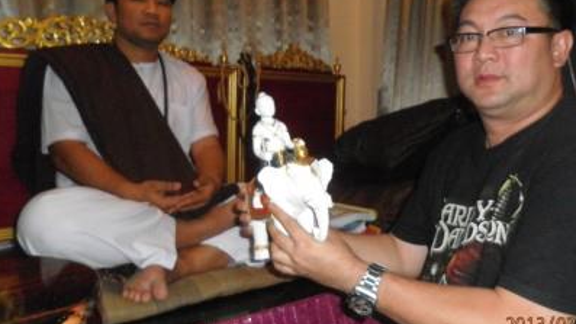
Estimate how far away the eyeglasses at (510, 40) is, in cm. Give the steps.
Endpoints: (449, 45), (560, 30)
Real size ~ 18.7 cm
Apparent size = sqrt((560 - 449)**2 + (45 - 30)**2) = 112 px
Focal length ~ 510 px
Depth = focal length * real size / apparent size = 510 * 18.7 / 112 = 85.2 cm
